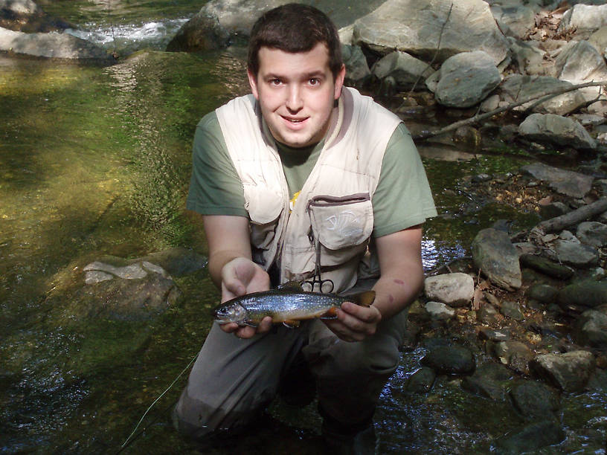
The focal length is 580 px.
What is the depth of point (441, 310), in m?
4.04
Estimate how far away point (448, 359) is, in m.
3.54
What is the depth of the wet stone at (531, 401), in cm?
320.9
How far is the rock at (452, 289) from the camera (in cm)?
413.3
